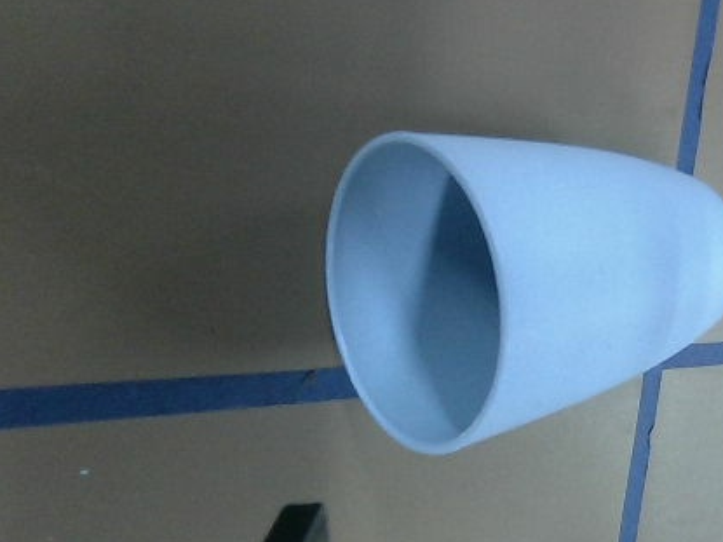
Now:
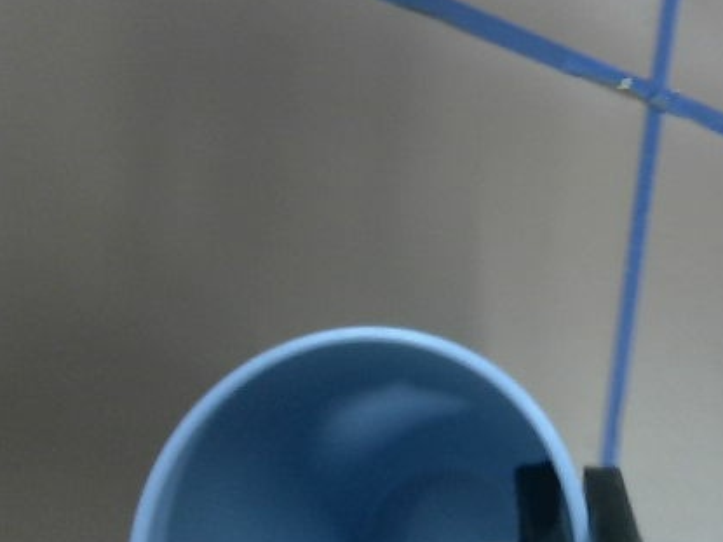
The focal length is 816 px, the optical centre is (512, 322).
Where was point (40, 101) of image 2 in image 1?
out of view
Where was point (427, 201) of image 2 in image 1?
out of view
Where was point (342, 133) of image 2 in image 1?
out of view
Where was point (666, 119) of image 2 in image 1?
out of view
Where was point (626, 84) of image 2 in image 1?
out of view
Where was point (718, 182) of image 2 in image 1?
out of view
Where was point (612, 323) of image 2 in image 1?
out of view
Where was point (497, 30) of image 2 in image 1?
out of view
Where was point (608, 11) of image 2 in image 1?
out of view
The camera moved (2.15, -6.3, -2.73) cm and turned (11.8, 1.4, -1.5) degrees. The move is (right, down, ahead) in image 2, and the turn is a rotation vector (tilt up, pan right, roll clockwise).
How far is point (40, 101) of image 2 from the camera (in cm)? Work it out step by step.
Match in image 1: out of view, so can't triangulate
Estimated depth ≈ 20.7 cm
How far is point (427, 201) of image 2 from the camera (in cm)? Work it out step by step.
Match in image 1: out of view, so can't triangulate
Estimated depth ≈ 27.7 cm
